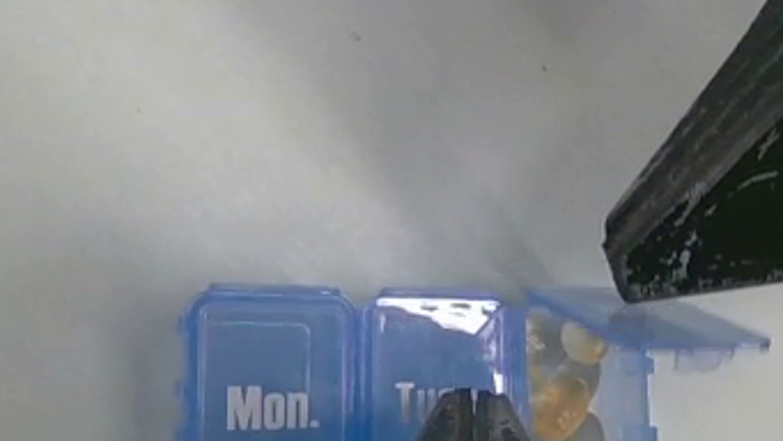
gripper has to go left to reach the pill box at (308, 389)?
yes
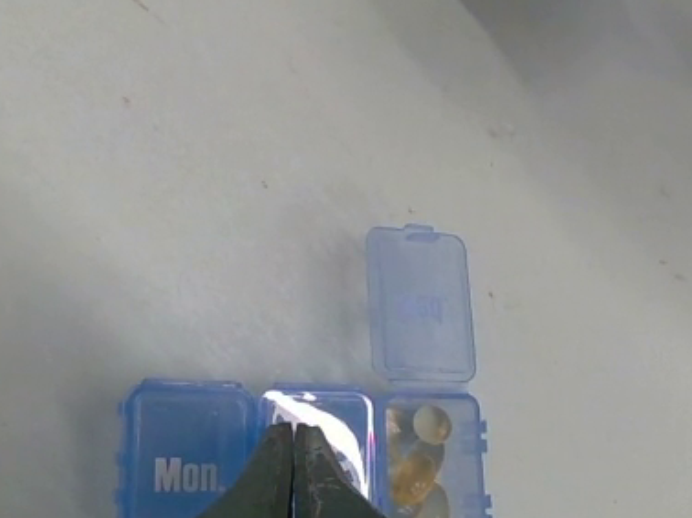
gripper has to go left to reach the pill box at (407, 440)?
no
